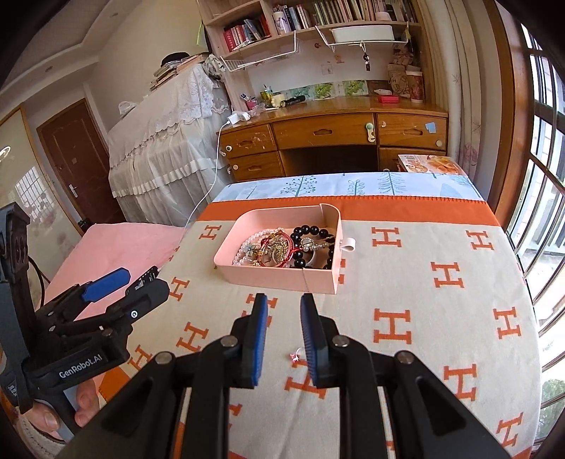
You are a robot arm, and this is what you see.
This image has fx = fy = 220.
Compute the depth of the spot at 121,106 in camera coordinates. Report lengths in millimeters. It's 1229 mm away.
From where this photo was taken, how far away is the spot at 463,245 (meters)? That's 0.249 m.
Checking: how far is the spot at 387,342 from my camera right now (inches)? It's about 7.9 in away.
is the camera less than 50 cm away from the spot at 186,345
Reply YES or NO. YES
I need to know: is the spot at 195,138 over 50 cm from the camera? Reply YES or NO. YES
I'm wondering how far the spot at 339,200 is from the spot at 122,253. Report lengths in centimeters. That's roughly 92.9 cm.
